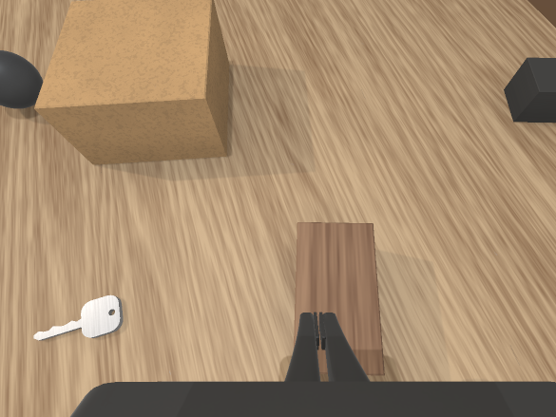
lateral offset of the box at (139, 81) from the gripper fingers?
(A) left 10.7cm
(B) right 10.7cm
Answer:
(A) left 10.7cm
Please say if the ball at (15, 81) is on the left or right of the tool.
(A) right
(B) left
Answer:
(B) left
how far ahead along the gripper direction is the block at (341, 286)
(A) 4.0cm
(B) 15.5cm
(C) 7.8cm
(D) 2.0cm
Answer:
(A) 4.0cm
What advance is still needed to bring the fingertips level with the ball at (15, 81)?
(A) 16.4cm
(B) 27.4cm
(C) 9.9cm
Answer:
(A) 16.4cm
